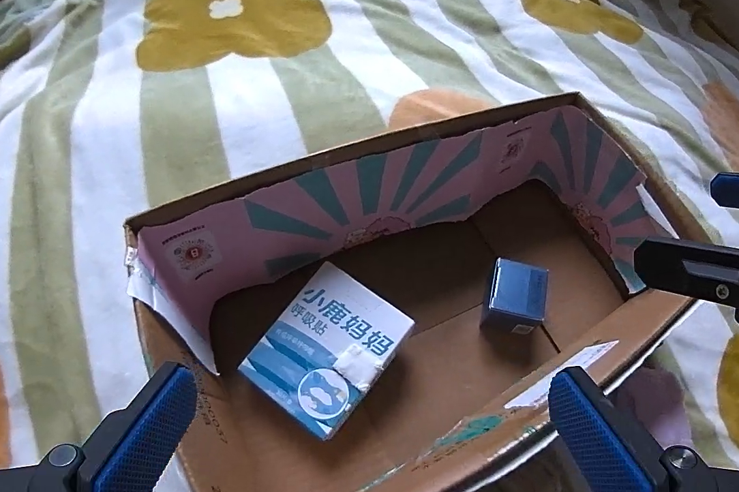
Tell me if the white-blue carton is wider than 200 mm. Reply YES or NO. NO
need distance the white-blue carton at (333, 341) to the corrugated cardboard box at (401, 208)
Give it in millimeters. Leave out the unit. 102
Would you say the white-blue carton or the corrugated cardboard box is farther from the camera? corrugated cardboard box
